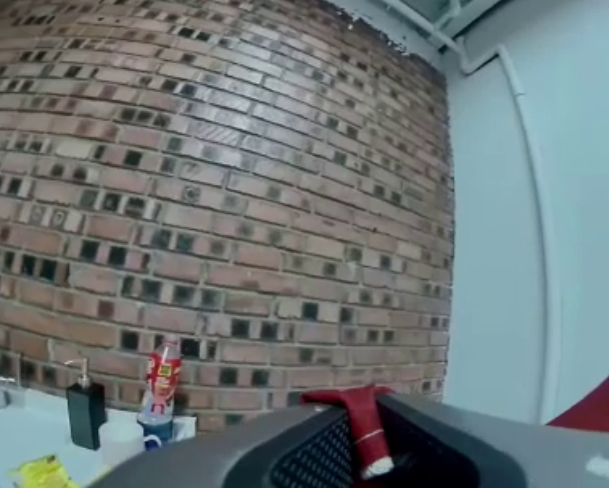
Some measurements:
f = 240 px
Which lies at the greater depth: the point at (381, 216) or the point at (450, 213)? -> I'd go with the point at (450, 213).
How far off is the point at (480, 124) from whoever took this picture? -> The camera is 33.4 inches from the point at (480, 124).
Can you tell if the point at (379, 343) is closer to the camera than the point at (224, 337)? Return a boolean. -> false
